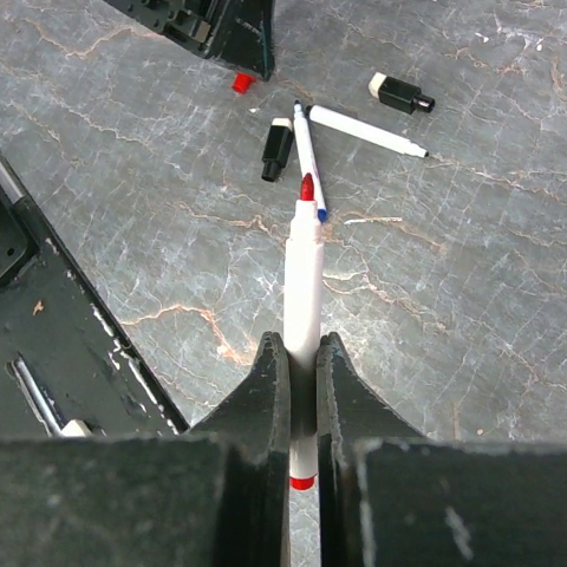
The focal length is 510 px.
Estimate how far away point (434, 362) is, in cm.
26.3
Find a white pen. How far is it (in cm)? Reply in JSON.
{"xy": [324, 117], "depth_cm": 31.4}
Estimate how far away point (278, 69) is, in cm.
34.5
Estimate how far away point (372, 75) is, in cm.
32.1
